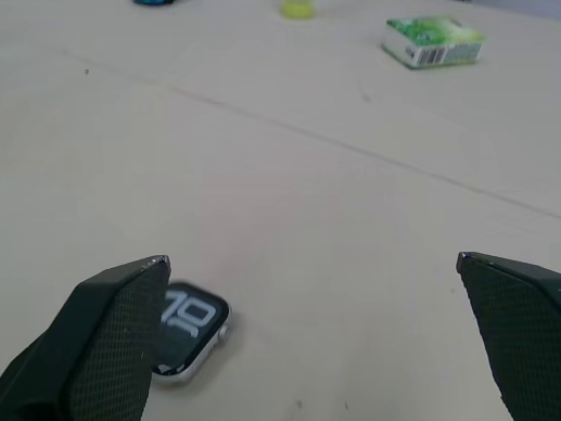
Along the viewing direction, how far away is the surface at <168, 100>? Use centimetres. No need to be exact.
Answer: 32
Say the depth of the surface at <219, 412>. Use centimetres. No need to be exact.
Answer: 15
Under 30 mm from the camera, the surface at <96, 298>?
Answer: No
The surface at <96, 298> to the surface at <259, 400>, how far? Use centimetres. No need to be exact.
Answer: 11
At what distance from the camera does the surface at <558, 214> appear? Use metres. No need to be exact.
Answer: 0.26
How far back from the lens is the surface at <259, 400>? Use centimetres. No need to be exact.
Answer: 16
